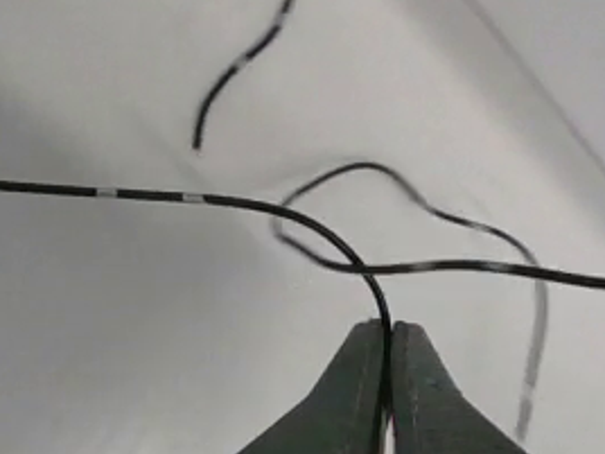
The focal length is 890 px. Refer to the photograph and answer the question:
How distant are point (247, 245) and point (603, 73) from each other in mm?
119

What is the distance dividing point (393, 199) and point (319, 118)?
28 millimetres

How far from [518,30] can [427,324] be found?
0.081 m

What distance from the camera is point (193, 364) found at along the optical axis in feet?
0.621

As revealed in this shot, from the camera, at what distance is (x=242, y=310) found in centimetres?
19.5

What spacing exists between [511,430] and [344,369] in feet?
0.421

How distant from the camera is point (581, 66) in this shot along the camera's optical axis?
0.240 metres

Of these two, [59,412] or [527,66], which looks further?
[527,66]

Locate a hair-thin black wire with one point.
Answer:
(98, 188)

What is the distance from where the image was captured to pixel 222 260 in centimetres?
19.3

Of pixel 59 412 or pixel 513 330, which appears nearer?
pixel 59 412

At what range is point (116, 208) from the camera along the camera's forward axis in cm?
18.2

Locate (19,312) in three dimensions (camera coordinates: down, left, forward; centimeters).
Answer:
(1.6, 5.3, 17.3)

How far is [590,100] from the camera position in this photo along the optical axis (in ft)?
0.794

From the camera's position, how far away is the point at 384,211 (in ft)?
0.696

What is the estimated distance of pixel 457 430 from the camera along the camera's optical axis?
0.311 ft

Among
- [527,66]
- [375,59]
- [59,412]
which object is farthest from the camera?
[527,66]

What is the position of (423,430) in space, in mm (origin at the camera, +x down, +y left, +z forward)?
(22, -13, 96)
